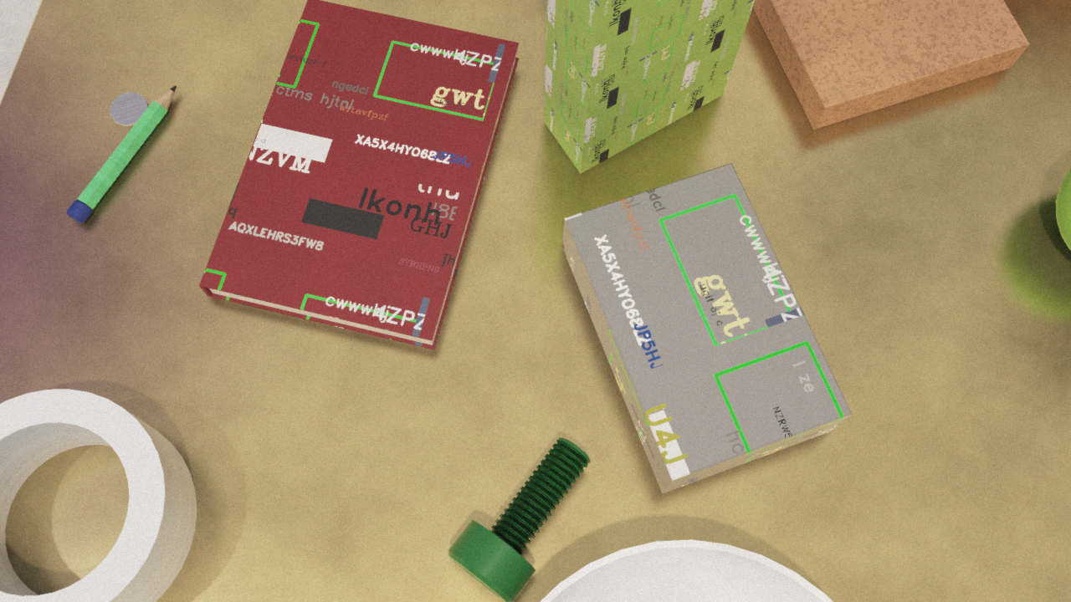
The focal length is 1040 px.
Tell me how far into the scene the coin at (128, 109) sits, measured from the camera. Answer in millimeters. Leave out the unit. 579
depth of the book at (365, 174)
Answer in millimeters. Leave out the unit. 551
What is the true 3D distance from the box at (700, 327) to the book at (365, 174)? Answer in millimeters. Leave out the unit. 194
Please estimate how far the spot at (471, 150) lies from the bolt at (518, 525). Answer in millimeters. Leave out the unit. 202
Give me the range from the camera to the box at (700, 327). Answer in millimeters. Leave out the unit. 500
